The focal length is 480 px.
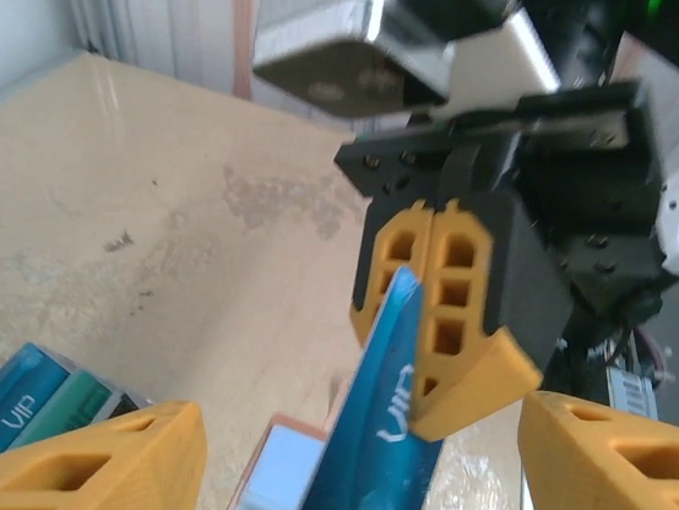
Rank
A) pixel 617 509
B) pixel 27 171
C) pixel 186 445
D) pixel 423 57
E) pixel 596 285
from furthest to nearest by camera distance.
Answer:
1. pixel 27 171
2. pixel 596 285
3. pixel 423 57
4. pixel 186 445
5. pixel 617 509

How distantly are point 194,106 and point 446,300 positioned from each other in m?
0.643

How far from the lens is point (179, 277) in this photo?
1.593 ft

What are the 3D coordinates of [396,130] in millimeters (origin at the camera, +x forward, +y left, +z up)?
(171, -21, 45)

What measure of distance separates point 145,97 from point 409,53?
2.195 feet

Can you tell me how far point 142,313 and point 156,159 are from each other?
0.755 ft

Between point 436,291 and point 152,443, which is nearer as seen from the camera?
point 152,443

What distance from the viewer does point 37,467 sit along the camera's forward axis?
71mm

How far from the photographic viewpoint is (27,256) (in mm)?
474

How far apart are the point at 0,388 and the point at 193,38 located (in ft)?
1.986

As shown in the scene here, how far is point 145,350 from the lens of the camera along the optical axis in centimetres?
42.9

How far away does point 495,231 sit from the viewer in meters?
0.127

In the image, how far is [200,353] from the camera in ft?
1.425

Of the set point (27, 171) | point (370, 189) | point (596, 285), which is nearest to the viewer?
point (370, 189)

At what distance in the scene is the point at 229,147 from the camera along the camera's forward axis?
2.084 ft

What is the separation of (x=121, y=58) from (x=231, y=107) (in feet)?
0.870

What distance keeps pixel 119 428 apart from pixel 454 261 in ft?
0.313

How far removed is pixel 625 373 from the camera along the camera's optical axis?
485 millimetres

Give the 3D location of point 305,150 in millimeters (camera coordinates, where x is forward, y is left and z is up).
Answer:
(659, 46, 145)

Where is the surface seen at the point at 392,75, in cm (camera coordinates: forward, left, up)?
(11.5, -1.3, 4.4)

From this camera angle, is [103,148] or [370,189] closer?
[370,189]

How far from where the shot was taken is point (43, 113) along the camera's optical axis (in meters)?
0.624

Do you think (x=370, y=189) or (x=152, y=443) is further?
(x=370, y=189)
